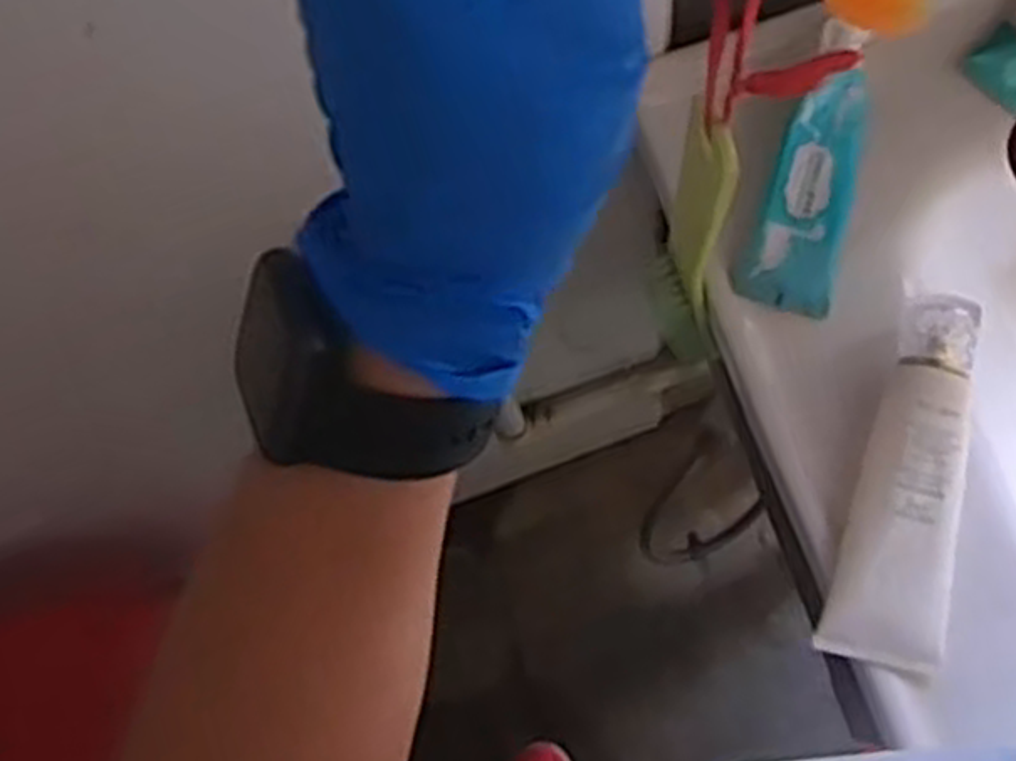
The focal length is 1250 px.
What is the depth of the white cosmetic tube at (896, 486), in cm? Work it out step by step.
Opposite edges: (968, 298), (869, 664)
Real span ≈ 17.6 cm
Span in the image = √((968 - 869)² + (664 - 298)²) = 379 px
Distance = focal length × real span / span in the image = 1250 × 17.6 / 379 = 58.0 cm
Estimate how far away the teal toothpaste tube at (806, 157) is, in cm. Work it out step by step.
Opposite edges: (846, 24), (775, 308)
Real span ≈ 14.4 cm
Span in the image = √((846 - 775)² + (308 - 24)²) = 293 px
Distance = focal length × real span / span in the image = 1250 × 14.4 / 293 = 61.4 cm
